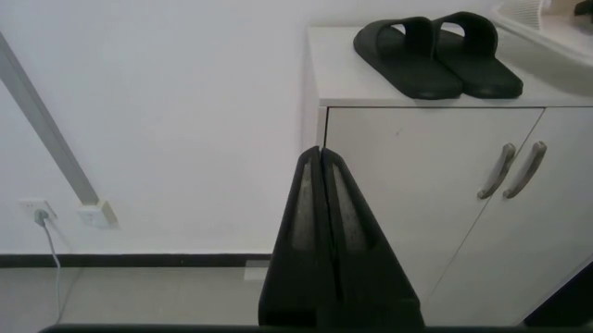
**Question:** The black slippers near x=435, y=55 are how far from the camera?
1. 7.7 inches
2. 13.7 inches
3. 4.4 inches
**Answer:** 2

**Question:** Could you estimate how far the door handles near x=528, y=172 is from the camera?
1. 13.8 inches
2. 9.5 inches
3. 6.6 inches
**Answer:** 1

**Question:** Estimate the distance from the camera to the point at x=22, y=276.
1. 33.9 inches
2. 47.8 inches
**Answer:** 1

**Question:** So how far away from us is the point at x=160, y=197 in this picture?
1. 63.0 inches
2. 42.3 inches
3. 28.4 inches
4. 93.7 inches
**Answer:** 3

